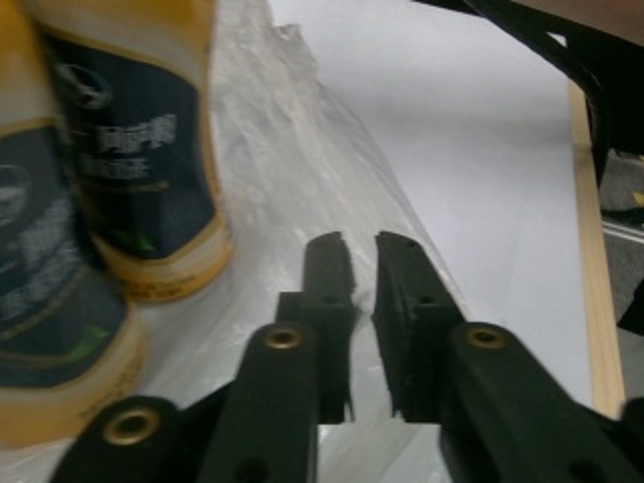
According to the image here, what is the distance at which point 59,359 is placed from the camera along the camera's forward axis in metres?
0.112

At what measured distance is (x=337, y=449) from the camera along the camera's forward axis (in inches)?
5.85

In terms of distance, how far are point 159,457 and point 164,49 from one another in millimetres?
91

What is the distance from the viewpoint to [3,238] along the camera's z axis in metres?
0.083

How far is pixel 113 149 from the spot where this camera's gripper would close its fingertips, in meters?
0.073

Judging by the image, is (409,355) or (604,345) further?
(604,345)

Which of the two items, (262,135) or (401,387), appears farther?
(262,135)

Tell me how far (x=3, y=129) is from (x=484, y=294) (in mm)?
185

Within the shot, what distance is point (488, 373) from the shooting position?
0.063m

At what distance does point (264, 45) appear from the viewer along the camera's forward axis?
314 mm

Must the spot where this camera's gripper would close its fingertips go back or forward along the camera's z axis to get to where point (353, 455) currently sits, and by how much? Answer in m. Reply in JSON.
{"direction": "forward", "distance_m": 0.035}

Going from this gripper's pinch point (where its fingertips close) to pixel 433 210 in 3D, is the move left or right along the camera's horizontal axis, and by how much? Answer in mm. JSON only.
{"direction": "right", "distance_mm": 50}

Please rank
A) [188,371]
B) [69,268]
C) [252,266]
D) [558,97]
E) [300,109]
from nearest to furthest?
[69,268], [188,371], [252,266], [300,109], [558,97]

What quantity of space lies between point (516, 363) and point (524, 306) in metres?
0.147

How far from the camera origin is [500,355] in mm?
67

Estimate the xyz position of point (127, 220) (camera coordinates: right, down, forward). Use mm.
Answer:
(-62, -7, 137)

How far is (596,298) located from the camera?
0.232 meters

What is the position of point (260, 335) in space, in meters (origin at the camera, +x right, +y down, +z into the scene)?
(-0.010, 0.016, 0.073)

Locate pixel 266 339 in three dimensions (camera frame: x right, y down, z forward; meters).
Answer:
(-0.009, 0.016, 0.072)

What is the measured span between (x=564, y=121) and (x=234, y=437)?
1.078ft

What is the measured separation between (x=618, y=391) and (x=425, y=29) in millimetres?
320

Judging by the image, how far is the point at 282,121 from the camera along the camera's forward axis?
10.05 inches

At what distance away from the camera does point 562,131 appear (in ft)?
0.975

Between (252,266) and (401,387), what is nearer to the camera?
(401,387)

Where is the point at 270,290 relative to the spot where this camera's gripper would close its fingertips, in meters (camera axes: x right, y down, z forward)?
(-0.031, 0.014, 0.071)

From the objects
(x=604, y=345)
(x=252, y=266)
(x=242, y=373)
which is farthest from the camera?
(x=604, y=345)

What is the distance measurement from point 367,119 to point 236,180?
0.106 meters
